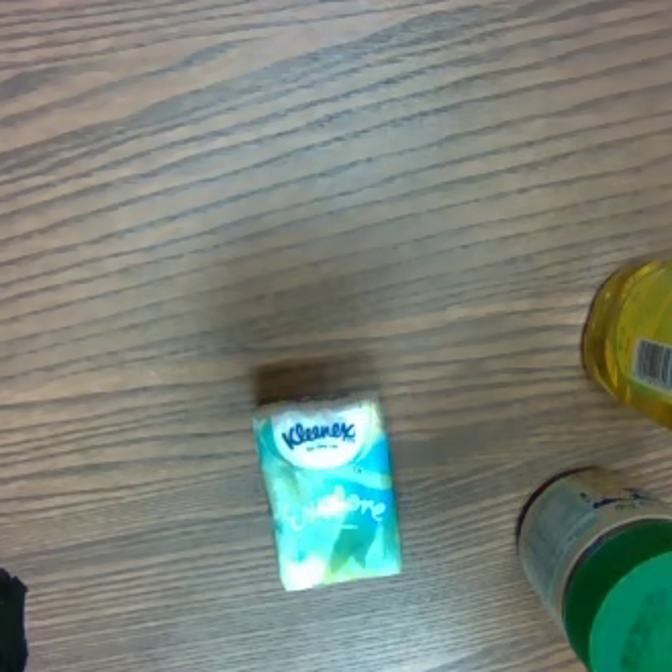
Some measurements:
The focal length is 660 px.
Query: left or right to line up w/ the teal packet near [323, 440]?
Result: left
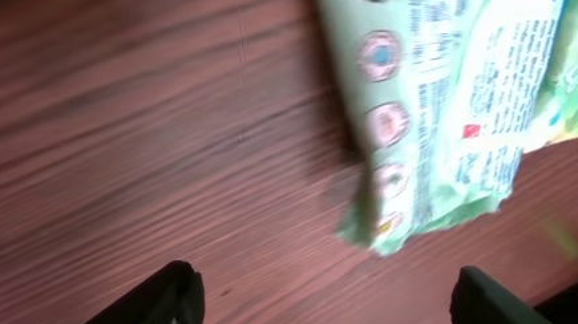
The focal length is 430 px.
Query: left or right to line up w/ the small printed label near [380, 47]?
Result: right
